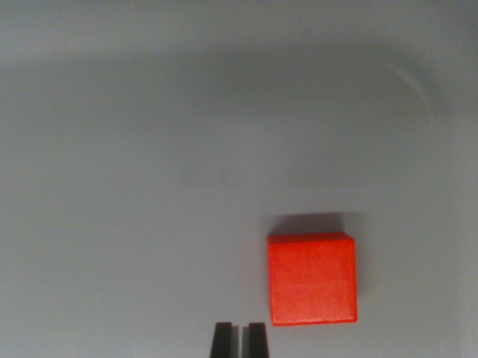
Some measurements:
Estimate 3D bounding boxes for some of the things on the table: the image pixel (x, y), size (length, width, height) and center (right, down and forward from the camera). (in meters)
- red cube: [312, 277]; [0.045, 0.045, 0.022]; [0.038, 0.053, 0.248] m

